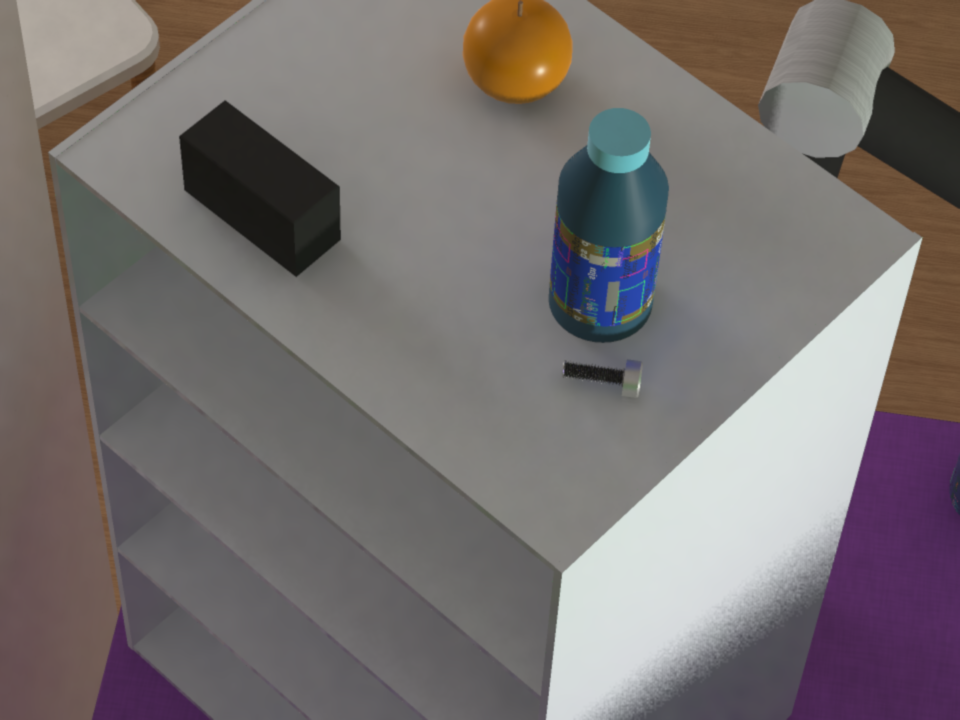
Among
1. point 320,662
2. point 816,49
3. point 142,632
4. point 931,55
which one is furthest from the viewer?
point 931,55

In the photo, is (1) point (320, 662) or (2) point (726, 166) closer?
(2) point (726, 166)

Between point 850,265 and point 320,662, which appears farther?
point 320,662

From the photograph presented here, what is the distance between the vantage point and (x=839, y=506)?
1667 mm

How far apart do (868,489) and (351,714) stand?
1.583 ft

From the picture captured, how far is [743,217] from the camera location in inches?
57.44

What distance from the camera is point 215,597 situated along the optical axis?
5.883 feet

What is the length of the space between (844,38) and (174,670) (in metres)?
0.71

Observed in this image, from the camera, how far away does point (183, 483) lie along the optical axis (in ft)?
5.51

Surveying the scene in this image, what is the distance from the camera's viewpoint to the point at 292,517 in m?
1.67

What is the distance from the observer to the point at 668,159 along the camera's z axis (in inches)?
58.26

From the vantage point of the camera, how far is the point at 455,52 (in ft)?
4.98

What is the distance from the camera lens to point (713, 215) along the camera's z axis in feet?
4.79

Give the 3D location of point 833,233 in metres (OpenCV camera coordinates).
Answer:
(0.189, -0.068, 1.455)

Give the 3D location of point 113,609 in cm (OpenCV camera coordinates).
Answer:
(-34.0, 23.1, 252.0)

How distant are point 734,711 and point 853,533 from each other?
267mm

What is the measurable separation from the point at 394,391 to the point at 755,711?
54.2 centimetres
